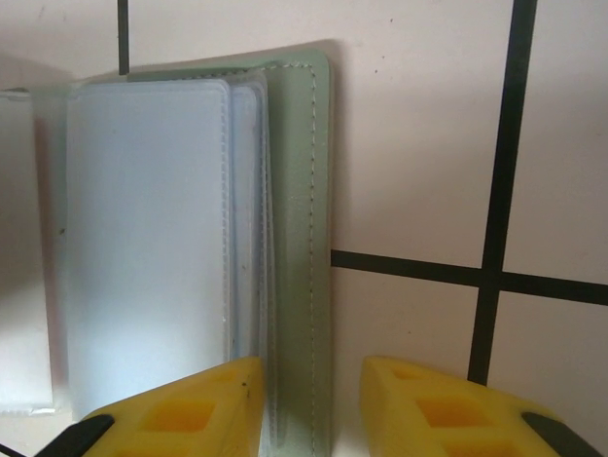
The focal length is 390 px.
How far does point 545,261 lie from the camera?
7.3 centimetres

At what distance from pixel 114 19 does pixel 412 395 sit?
0.12 metres

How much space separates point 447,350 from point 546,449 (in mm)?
30

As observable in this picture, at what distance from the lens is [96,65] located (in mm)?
113

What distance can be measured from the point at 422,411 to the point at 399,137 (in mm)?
54

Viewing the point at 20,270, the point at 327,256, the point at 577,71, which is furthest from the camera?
the point at 20,270

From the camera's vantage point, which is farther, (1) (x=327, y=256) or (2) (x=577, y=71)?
(1) (x=327, y=256)

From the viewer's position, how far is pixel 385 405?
71 mm

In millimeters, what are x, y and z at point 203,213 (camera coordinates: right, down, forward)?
(-23, -3, 89)

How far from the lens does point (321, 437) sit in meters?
0.10

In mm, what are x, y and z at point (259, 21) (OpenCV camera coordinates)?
(-11, -49, 91)

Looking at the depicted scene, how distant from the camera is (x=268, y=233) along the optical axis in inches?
3.52

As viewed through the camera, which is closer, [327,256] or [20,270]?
[327,256]

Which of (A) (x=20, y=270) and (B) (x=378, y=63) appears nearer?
(B) (x=378, y=63)

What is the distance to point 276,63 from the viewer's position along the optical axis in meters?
0.09

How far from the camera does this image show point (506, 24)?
0.07m

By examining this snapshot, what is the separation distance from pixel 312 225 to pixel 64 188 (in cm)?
7.3

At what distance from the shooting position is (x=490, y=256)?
7.7 cm

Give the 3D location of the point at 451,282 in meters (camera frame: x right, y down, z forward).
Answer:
(0.031, 0.011, 0.080)

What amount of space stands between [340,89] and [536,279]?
0.06 metres

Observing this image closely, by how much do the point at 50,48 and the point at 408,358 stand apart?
5.40 inches

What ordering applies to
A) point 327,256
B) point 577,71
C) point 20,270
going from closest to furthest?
1. point 577,71
2. point 327,256
3. point 20,270

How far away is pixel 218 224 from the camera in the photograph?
0.09 meters
